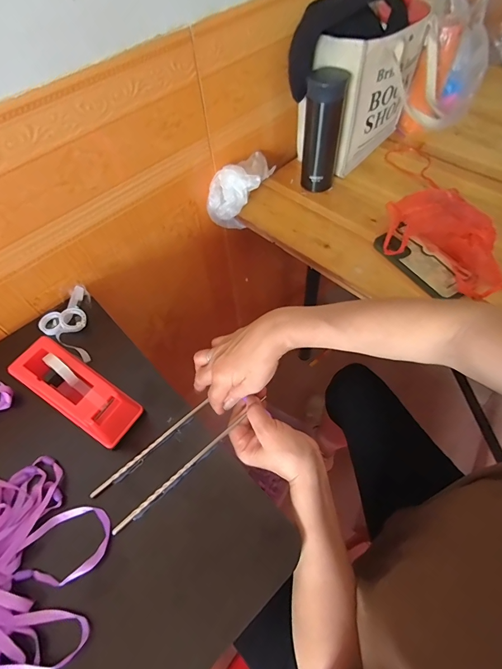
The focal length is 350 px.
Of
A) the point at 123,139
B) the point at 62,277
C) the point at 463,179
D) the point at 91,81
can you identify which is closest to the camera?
the point at 91,81

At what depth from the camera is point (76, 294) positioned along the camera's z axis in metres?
0.559

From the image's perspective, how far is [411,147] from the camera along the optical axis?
77.6cm

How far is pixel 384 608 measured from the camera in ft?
0.968

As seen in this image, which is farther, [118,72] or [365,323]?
[118,72]

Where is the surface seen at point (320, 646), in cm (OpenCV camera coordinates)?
(6.6, 29.8, 33.4)

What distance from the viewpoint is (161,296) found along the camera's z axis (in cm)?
77.7

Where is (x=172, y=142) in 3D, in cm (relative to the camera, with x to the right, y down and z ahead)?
(-12.9, -31.4, 57.3)

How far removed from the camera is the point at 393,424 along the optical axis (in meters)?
0.674

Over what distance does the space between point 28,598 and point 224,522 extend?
0.671ft

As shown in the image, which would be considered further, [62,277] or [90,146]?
[62,277]

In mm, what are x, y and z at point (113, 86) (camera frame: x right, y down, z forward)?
(-182, -329, 464)

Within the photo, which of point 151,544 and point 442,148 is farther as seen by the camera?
point 442,148

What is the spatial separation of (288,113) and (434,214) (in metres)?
0.367

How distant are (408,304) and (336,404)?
1.242ft

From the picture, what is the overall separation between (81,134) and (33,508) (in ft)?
1.545

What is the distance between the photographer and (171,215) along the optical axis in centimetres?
65.9

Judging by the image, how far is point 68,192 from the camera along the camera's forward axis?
0.503m

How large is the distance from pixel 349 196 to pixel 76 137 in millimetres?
483

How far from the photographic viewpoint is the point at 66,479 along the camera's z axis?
42.9cm

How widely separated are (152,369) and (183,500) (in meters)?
0.178

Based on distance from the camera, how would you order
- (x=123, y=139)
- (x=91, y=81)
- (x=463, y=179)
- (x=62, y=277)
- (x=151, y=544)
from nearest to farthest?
(x=151, y=544)
(x=91, y=81)
(x=123, y=139)
(x=62, y=277)
(x=463, y=179)

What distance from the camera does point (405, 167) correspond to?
0.733 metres
